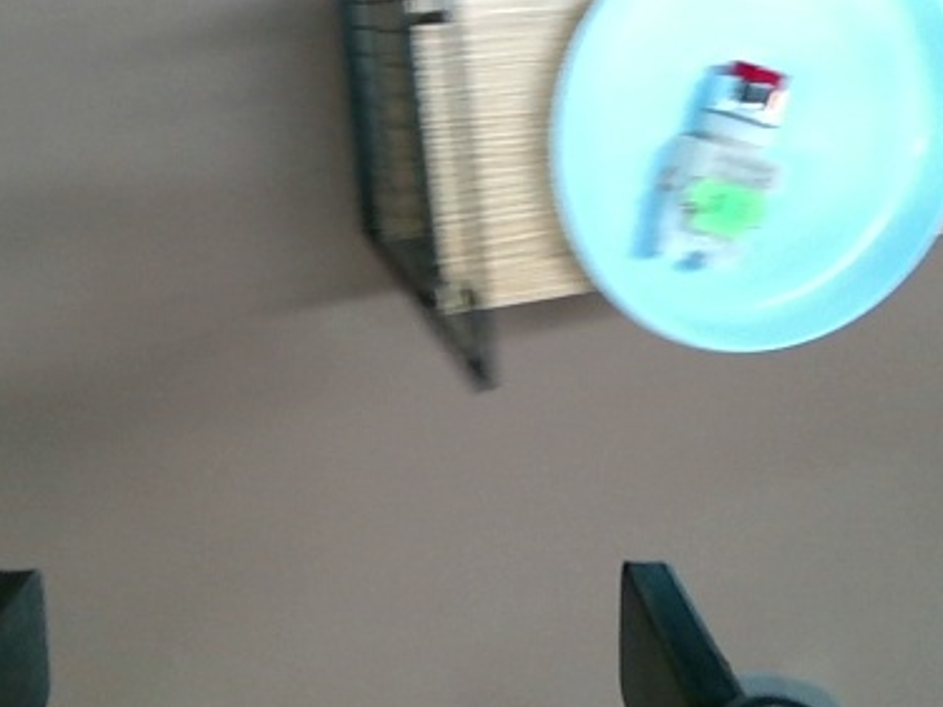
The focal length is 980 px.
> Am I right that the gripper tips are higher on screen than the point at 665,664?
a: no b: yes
b
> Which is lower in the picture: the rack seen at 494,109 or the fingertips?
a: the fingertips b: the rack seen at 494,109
a
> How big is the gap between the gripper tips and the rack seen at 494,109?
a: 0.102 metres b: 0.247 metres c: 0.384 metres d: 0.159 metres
b
